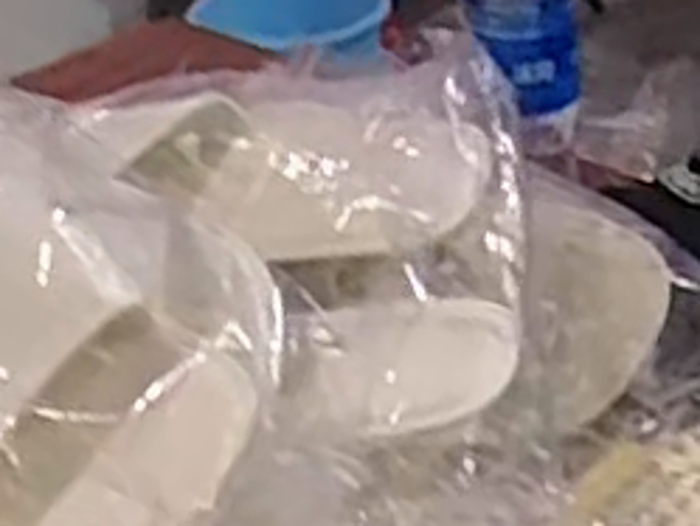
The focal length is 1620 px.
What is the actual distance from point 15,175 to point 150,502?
122 millimetres

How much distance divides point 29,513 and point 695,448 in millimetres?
415

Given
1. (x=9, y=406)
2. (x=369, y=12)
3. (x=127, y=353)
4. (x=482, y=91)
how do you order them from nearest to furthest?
(x=9, y=406) < (x=127, y=353) < (x=482, y=91) < (x=369, y=12)

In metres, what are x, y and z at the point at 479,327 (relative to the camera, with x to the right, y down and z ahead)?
(0.051, 0.025, 0.637)

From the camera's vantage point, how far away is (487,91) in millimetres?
713

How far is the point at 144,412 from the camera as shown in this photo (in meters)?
0.48

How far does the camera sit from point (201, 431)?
0.49 metres

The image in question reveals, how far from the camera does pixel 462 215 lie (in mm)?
673

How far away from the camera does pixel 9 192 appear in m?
0.51

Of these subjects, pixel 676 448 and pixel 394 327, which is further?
pixel 676 448

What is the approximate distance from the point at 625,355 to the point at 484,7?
0.21 m

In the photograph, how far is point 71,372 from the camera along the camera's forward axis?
46.9cm

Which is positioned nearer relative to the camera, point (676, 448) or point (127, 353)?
point (127, 353)

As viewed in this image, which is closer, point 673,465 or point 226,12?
point 673,465

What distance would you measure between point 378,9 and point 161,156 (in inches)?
71.59

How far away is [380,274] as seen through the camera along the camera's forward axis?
2.250 feet

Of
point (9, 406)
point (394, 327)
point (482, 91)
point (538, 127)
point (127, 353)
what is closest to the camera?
point (9, 406)

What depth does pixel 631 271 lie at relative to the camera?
2.442 ft

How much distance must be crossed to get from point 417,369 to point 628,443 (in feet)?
0.66

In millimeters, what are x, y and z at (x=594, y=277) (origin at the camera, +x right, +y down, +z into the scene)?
(111, 6, 742)

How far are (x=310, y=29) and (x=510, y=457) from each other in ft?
6.37

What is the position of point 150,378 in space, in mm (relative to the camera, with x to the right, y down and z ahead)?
(-62, 35, 500)

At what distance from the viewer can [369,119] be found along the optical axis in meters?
0.74
